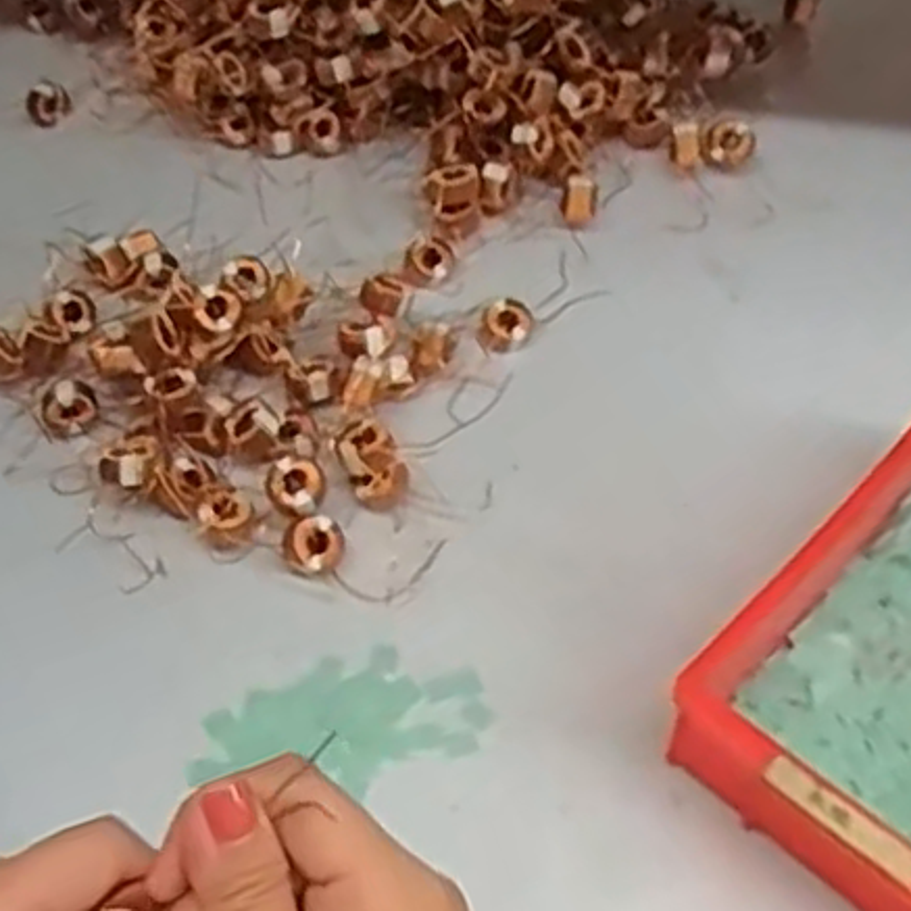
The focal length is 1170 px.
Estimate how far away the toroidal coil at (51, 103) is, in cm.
70.5
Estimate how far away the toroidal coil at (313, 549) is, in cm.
49.0
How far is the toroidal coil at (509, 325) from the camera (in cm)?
56.7
